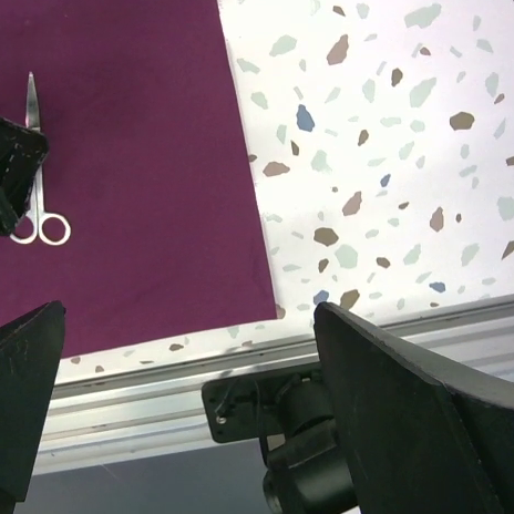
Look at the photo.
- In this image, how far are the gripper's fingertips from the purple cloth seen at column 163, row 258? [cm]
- From the end effector fingertips to the purple cloth seen at column 163, row 258 it is 23.0 centimeters.
